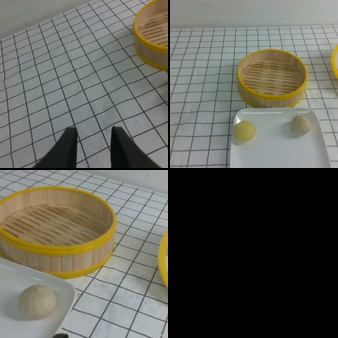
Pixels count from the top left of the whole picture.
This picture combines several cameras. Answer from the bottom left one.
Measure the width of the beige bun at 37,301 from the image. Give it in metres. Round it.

My estimate is 0.05 m.

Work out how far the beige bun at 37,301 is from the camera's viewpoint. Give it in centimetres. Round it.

The beige bun at 37,301 sits about 38 cm away.

